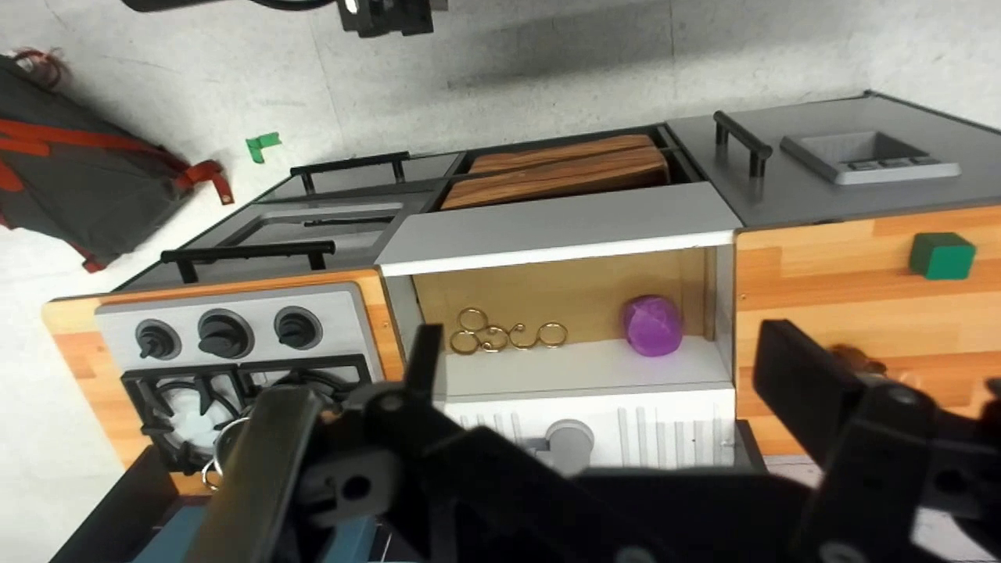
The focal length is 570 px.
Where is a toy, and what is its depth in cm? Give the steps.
Location: (654, 325)
Edge pixels: (649, 295), (656, 357)
Size in the image = √((656 - 649)² + (357 - 295)²) = 62 px
Real size ≈ 6.8 cm
Depth = focal length · real size / size in the image = 570 · 6.8 / 62 = 62.5 cm
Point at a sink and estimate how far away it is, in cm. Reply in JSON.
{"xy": [568, 375], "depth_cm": 62.7}
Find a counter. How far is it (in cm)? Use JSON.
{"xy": [813, 274], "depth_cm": 50.1}
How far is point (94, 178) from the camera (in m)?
1.06
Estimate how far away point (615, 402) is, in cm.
58.8
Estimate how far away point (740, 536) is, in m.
0.08
